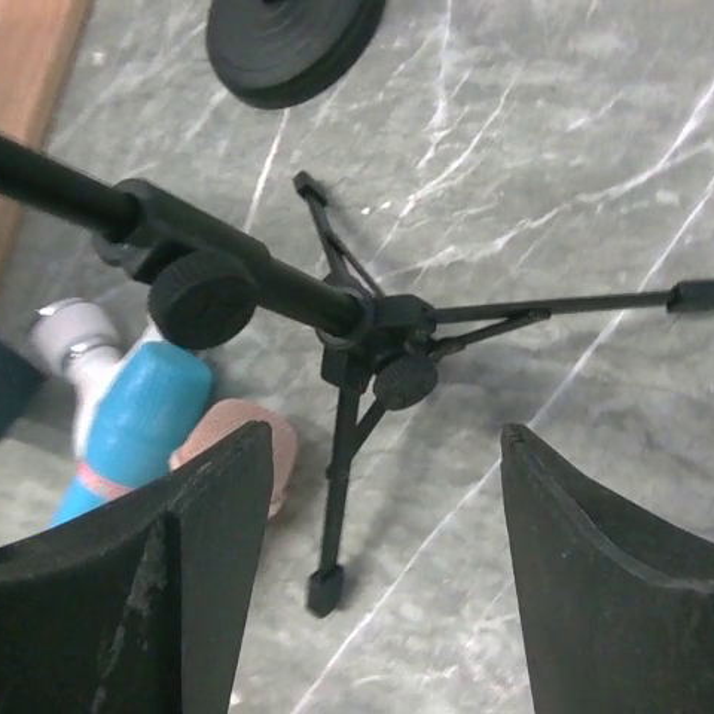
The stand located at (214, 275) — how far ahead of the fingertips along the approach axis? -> 14 millimetres.
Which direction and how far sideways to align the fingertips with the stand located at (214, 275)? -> Left by 34 millimetres.
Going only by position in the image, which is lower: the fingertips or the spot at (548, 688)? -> The spot at (548, 688).
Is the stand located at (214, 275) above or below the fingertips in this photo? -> Above.
